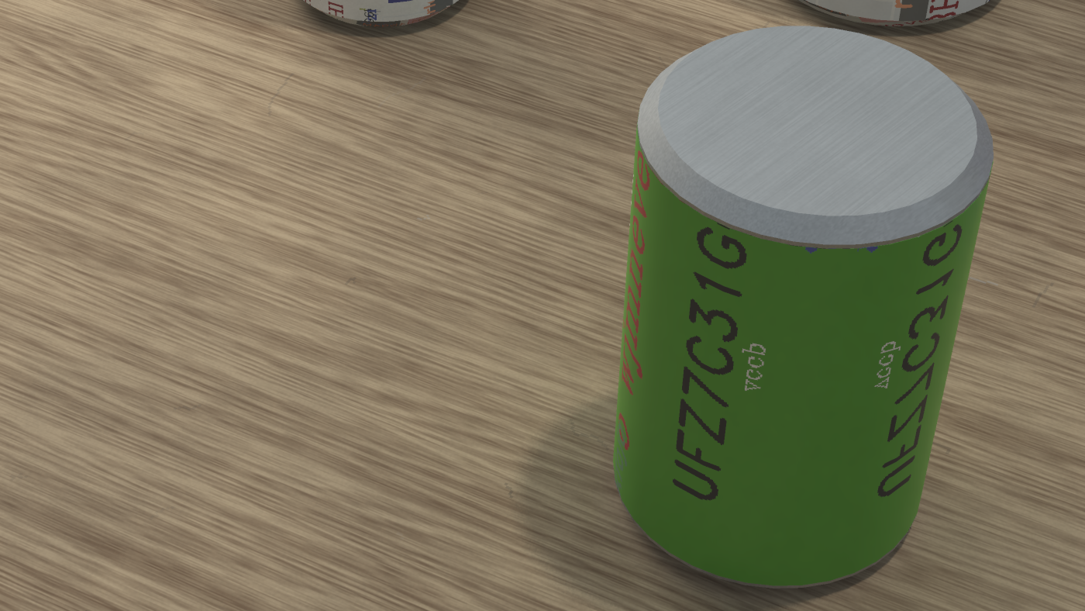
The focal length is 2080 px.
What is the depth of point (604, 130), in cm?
60.8
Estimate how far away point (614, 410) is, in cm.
52.1
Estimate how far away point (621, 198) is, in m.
0.58
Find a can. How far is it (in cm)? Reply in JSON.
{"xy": [792, 299], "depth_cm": 41.5}
